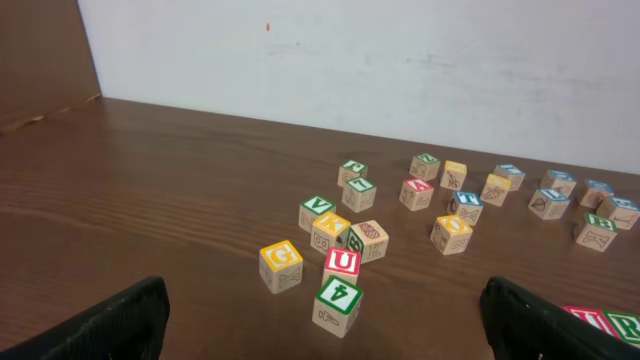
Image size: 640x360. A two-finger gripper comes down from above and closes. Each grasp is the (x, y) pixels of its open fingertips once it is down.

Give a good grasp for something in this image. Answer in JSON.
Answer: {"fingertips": [[338, 198], [377, 205]]}

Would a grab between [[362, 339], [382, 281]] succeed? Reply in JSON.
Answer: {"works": false, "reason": "slips"}

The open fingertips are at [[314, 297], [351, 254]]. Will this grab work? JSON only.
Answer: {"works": false, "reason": "finger_hits_object"}

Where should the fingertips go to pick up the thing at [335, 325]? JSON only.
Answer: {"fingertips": [[309, 297], [365, 328]]}

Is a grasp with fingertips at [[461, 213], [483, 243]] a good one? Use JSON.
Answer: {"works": false, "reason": "misses"}

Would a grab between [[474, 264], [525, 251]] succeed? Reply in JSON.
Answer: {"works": false, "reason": "misses"}

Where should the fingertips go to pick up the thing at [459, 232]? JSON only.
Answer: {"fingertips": [[415, 241], [481, 240]]}

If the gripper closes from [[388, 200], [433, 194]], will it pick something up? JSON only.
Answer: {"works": true}

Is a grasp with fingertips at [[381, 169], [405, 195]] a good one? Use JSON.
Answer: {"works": false, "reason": "finger_hits_object"}

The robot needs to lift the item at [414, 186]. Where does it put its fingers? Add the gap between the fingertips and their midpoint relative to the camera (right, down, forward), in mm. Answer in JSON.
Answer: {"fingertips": [[389, 200], [439, 200]], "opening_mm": 70, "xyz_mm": [121, 26, 428]}

